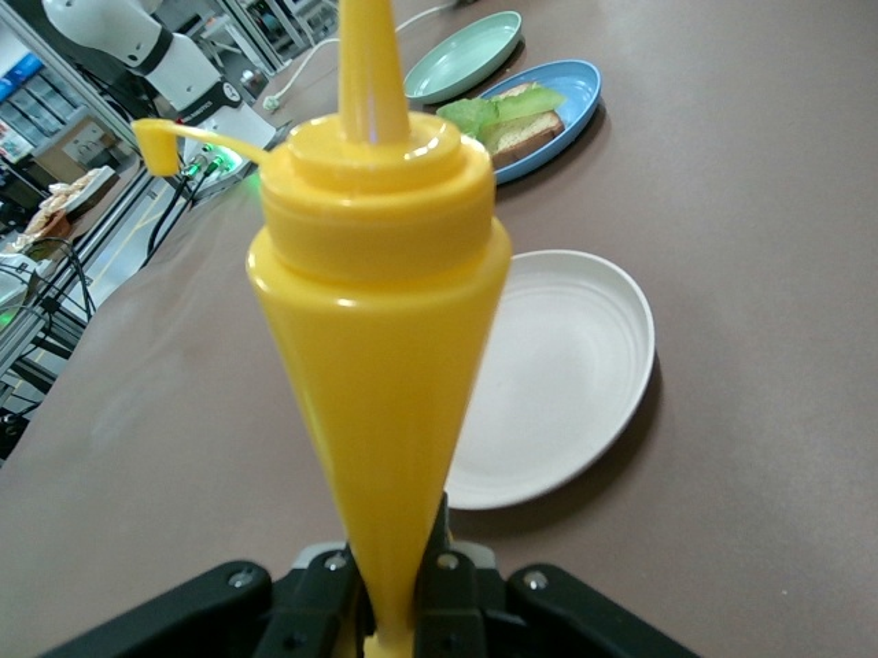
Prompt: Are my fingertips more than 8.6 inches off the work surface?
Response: No

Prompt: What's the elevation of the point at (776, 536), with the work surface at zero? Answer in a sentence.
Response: Measured up from the work surface, the point at (776, 536) is at 0.0 inches.

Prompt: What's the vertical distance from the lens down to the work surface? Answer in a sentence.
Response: The lens's height over the work surface is 10.6 inches.

